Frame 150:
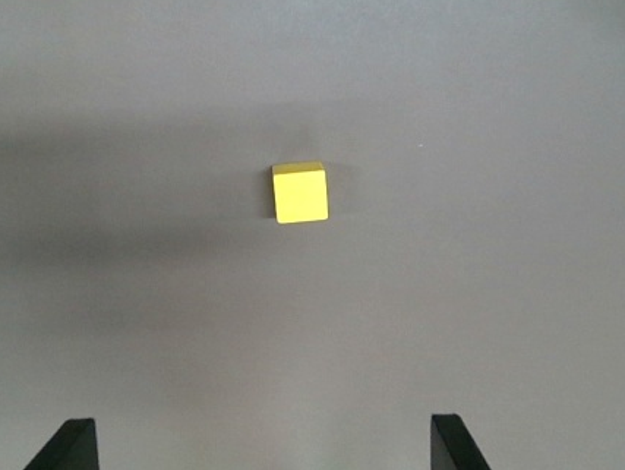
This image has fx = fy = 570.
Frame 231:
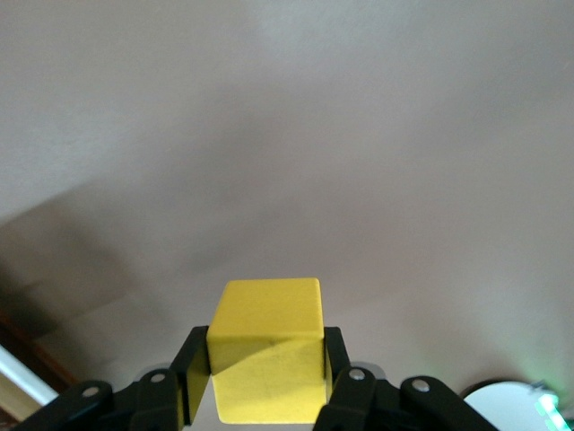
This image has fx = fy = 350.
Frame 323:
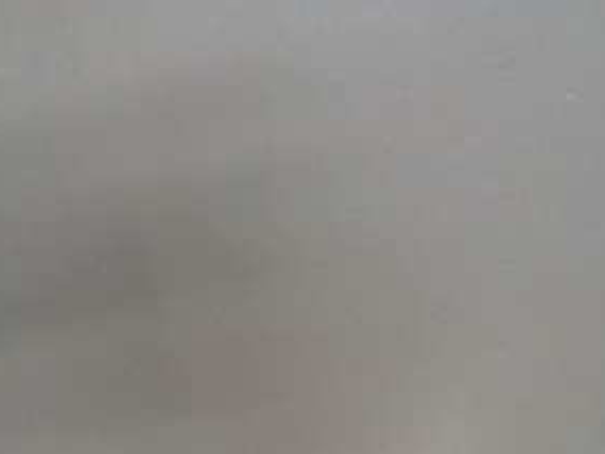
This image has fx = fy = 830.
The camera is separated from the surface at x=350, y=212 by 62.8 centimeters.
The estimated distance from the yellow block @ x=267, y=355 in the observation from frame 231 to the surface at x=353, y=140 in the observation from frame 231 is 31.9 centimeters.
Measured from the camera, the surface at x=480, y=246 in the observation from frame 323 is 63.7 centimeters away.
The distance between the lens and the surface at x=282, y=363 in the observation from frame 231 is 13.9 centimeters.
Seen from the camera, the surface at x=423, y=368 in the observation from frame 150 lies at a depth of 66.5 centimeters.
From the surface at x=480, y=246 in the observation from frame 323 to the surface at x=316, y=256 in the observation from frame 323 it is 12.5 centimeters.
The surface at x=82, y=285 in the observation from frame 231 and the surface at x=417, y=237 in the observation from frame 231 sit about 47.7 centimeters from each other.
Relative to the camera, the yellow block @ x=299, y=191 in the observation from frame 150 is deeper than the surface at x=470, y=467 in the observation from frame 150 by 41.6 centimeters.
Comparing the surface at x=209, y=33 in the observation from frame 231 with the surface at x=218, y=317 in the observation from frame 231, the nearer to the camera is the surface at x=218, y=317 in the observation from frame 231.
